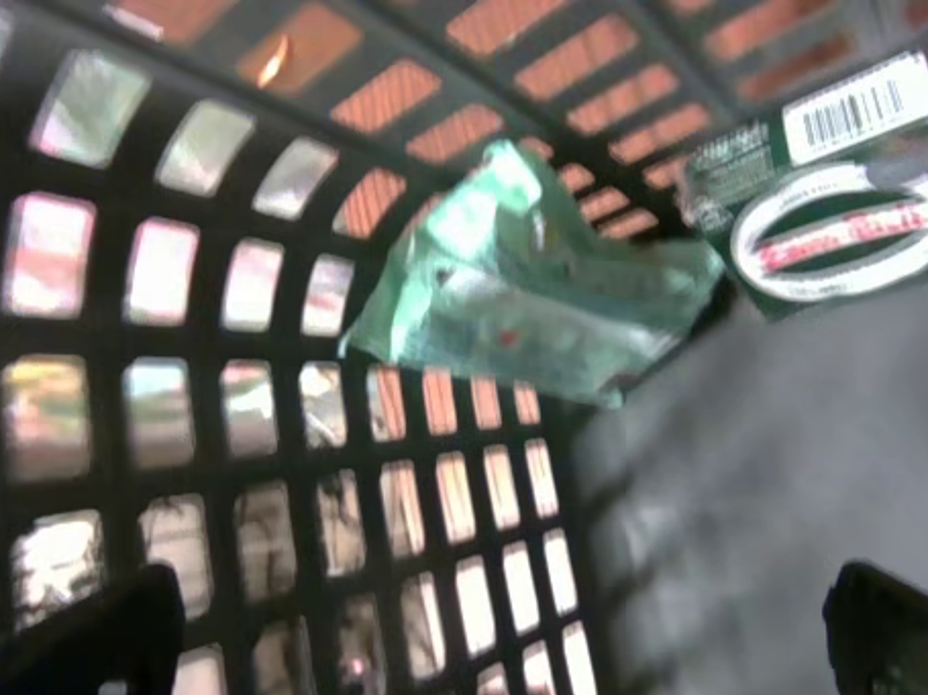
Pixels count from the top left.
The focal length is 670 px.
What distance is the dark green ointment box at 818,196 from the camera at?
A) 2.8 in B) 6.7 in C) 10.4 in D) 4.3 in
-> B)
I need to point straight at the barcode at 888,98. How much left/right, how much up/down?
A) 3.6 in to the left and 2.4 in up B) 3.6 in to the right and 2.4 in down C) 3.6 in to the right and 2.4 in up D) 3.6 in to the left and 2.4 in down
-> C)
Which way is the dark green ointment box at 818,196, left or right of the gripper jaws?
A) right B) left
-> A)
From the gripper's perspective, how far above or below its aim is the dark green ointment box at 818,196?
A) 1.5 in down B) 1.5 in up
-> B)
